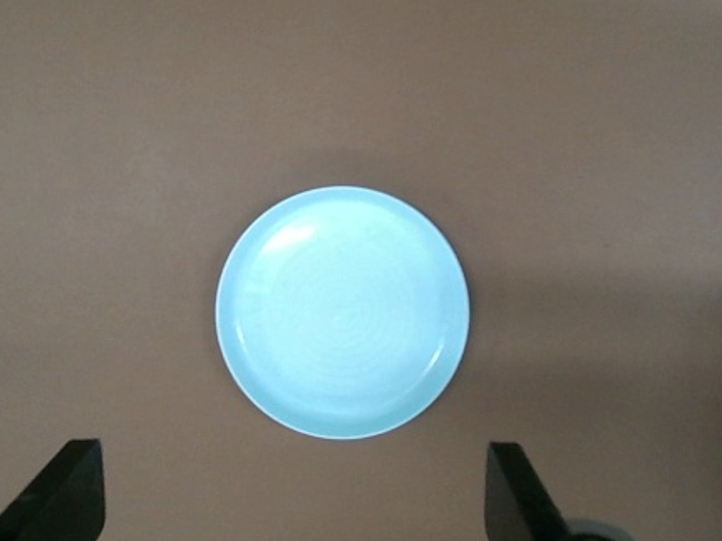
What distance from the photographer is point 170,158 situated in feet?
1.623

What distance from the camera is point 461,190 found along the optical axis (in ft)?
1.622

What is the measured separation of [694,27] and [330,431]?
409 millimetres

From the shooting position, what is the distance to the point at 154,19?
491mm

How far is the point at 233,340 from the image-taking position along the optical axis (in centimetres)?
48.8

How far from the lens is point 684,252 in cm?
49.5

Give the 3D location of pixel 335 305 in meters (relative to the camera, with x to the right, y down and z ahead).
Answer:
(-0.019, 0.026, 0.493)

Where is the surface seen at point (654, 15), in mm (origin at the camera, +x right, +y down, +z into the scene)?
(222, -193, 488)

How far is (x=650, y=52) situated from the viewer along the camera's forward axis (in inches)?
19.25

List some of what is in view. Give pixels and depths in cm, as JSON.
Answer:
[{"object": "blue plate", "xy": [342, 312], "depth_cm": 49.3}]

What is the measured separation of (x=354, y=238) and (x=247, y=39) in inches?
6.93

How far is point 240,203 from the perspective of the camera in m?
0.496

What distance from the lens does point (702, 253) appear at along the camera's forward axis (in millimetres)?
495

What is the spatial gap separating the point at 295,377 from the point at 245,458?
0.074 metres

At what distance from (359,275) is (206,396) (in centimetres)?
15.0
